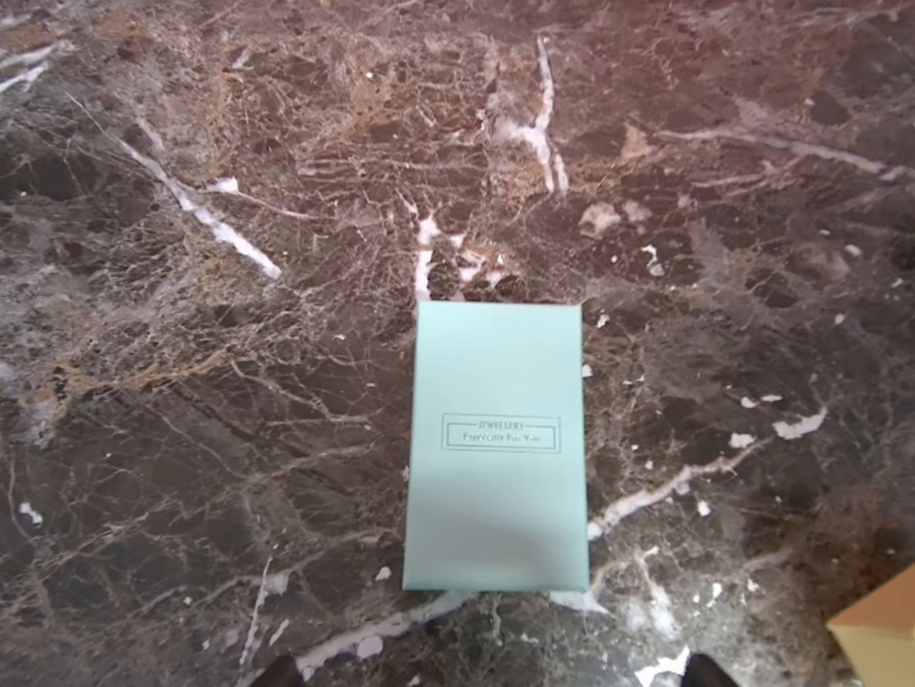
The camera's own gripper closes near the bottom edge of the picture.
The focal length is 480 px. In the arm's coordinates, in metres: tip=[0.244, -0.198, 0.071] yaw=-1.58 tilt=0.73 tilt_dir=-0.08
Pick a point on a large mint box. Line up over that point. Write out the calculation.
Large mint box: at (497, 519)
Where the gripper would land: (475, 630)
Gap right in the image ≈ 0.005 m
Gap up in the image ≈ 0.031 m
Image right, in the arm's axes = (cos(yaw), sin(yaw)) = (cos(-1.58), sin(-1.58)) = (-0.009, -1.000)
Image up, in the arm's axes = (-sin(yaw), cos(yaw)) = (1.000, -0.009)
Move = gap right · image right + gap up · image up = 0.005 · (-0.009, -1.000) + 0.031 · (1.000, -0.009) = (0.031, -0.005) m
New position = tip + move = (0.244, -0.198) + (0.031, -0.005) = (0.275, -0.203) m
Distance to move = √(0.031² + (-0.005)²) = 0.031 m
Lined up before moving (within 0.02 m)? 0.031 ≥ 0.02, so no
